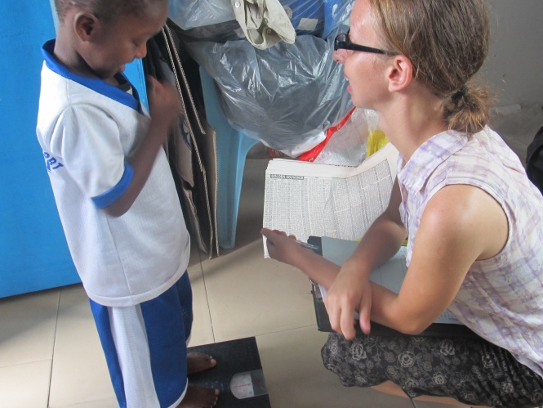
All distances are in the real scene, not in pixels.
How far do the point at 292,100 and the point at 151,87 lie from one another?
0.65 metres

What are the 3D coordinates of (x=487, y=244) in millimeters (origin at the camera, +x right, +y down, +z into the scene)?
(326, 61, 904)

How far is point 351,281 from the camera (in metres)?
1.05

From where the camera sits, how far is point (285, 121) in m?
1.66

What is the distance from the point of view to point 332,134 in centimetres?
181

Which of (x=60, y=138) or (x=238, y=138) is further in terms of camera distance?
(x=238, y=138)

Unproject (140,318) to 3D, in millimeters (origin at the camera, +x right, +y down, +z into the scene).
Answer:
(-235, 206, 1073)

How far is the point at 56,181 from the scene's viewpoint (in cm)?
90

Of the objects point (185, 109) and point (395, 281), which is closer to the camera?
point (395, 281)

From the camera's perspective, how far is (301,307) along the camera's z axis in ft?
5.47

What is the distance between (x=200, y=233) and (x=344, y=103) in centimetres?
58

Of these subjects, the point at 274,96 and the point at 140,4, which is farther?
the point at 274,96

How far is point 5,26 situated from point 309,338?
105 cm

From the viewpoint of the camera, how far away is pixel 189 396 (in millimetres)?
1369

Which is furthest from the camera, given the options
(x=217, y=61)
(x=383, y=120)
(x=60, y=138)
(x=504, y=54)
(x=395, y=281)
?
(x=504, y=54)

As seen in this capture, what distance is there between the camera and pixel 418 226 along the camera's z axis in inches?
38.2

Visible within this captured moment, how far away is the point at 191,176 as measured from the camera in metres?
1.66

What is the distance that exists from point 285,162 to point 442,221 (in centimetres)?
91

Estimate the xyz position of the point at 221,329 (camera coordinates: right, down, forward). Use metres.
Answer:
(-0.13, 0.34, 1.61)

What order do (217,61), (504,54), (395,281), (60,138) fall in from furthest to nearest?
(504,54) > (217,61) > (395,281) > (60,138)

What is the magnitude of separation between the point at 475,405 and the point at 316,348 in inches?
17.6

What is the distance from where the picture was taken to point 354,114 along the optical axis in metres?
1.82

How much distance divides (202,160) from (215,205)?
14 centimetres
